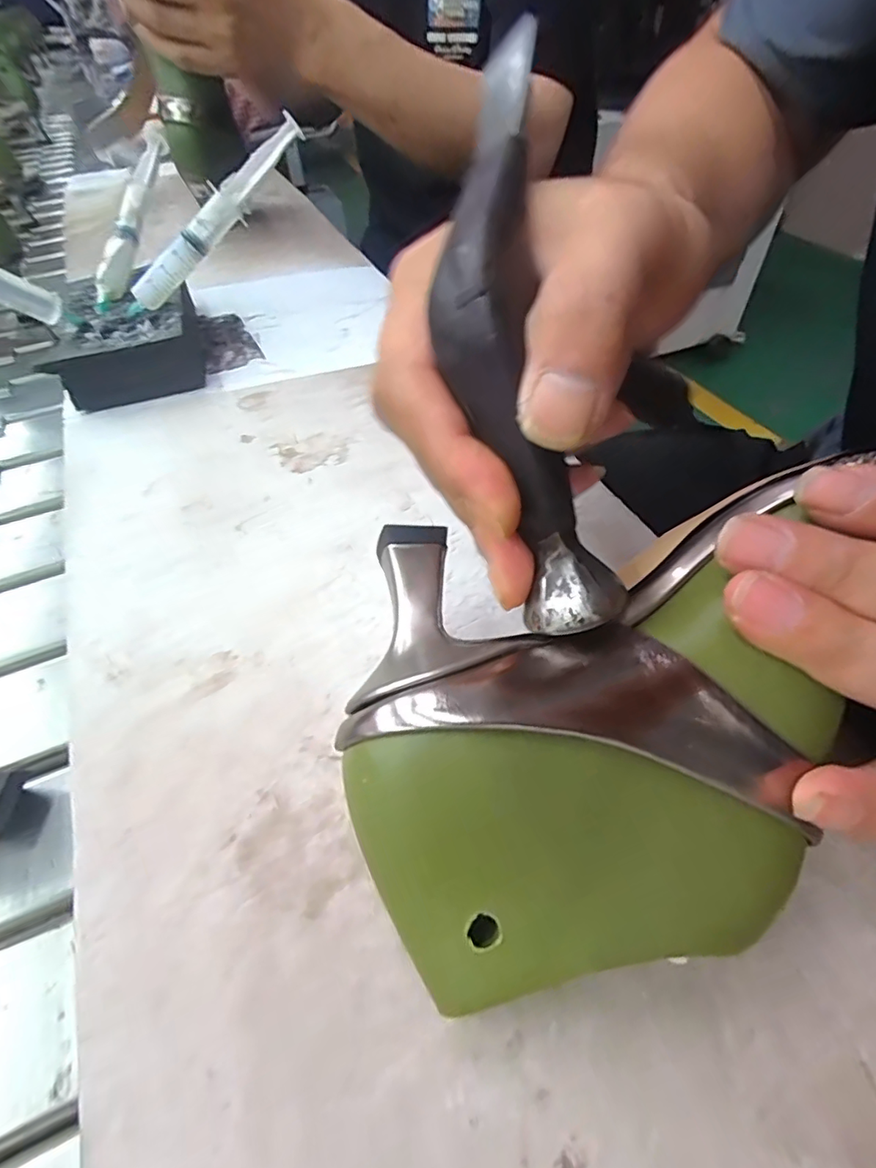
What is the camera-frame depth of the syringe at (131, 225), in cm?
36.7
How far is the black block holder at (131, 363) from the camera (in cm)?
33.5
